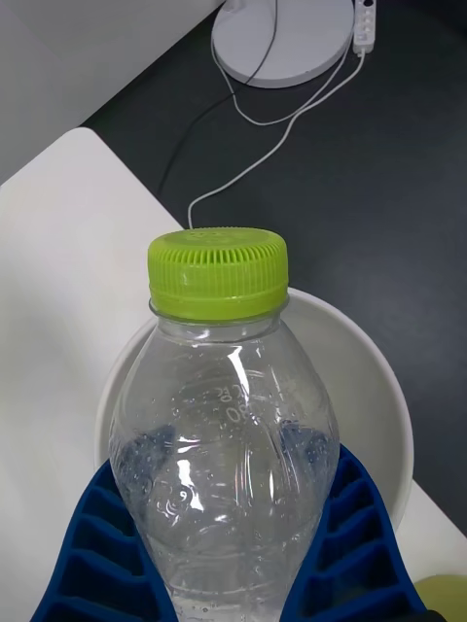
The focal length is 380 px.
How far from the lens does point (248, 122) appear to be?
4.895ft

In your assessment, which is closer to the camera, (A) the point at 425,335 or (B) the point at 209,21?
(A) the point at 425,335

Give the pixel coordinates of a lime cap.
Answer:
[219, 273]

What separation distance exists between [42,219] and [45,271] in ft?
0.31

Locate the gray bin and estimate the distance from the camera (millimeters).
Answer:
(382, 389), 249 millimeters

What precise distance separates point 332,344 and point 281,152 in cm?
130.7

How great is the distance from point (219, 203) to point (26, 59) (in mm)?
816

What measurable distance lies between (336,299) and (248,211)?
44.9cm

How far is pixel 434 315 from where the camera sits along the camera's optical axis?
3.844 ft

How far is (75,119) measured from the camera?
5.222 ft

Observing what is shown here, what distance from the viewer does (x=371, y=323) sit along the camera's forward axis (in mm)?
1201

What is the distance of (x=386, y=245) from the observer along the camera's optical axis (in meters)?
1.26

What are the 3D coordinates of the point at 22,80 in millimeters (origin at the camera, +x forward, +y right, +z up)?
(1332, -729, 828)

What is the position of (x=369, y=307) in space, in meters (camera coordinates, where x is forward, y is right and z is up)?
(1.213, 0.444, 0.022)

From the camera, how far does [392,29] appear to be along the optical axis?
1505mm

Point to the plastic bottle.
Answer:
(229, 437)

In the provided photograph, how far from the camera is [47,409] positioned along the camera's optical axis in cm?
52.3

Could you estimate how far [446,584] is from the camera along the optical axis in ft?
1.26

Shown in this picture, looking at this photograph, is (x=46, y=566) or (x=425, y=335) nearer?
(x=46, y=566)

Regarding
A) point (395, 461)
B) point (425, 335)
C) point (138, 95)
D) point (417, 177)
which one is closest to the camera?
point (395, 461)
